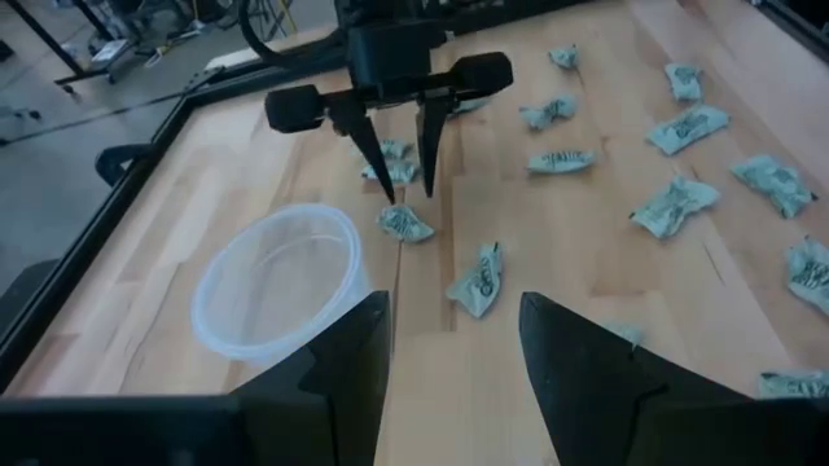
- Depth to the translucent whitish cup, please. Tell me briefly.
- It's about 29.3 centimeters away.
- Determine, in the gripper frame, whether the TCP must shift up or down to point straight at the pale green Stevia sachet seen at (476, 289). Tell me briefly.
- It's down.
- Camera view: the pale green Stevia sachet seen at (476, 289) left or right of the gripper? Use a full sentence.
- For the pale green Stevia sachet seen at (476, 289), it's right.
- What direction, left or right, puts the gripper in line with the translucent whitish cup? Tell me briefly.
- Left, that's it.
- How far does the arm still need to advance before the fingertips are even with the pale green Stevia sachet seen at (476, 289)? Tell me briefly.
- Roughly 16.3 centimeters ahead of the tips.
